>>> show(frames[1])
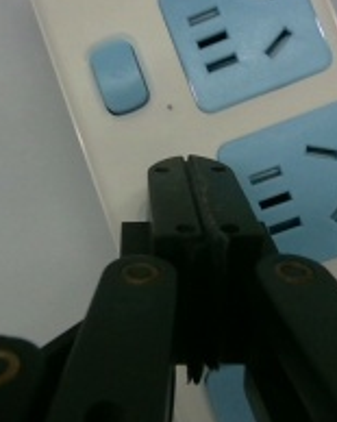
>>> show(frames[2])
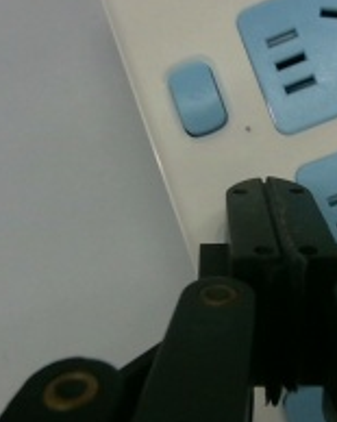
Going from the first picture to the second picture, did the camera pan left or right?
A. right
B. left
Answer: B
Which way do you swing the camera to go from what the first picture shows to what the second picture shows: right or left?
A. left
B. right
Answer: A
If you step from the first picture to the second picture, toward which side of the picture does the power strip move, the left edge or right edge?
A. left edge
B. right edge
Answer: B
